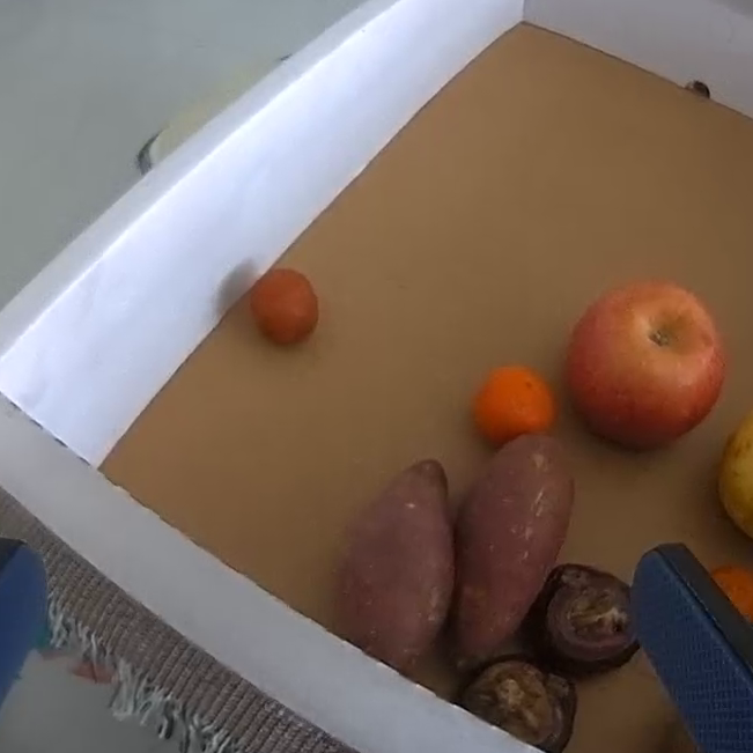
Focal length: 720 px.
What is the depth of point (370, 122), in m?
0.348
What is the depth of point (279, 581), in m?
0.246
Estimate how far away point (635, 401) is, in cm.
24.5
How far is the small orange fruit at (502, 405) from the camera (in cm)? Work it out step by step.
Actual span ≈ 3.1 cm
Endpoints: (473, 414), (551, 390)
Apparent span = sqrt((551 - 473)^2 + (414 - 390)^2) = 82 px
Distance from the camera = focal length * actual span / apparent span = 720 * 3.1 / 82 = 27.2 cm
